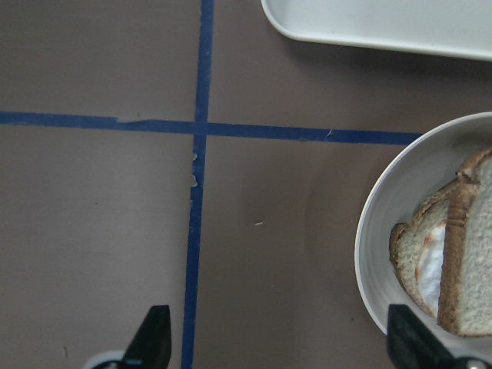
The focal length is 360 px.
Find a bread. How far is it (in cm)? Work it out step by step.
Location: (465, 299)
Edge pixels: (464, 161), (464, 335)
Size in the image = 335 - 161 = 174 px
Actual size ≈ 11.9 cm
Distance = focal length * actual size / size in the image = 360 * 11.9 / 174 = 24.6 cm
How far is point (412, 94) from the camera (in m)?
0.271
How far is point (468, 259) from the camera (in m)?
0.242
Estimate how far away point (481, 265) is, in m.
0.244
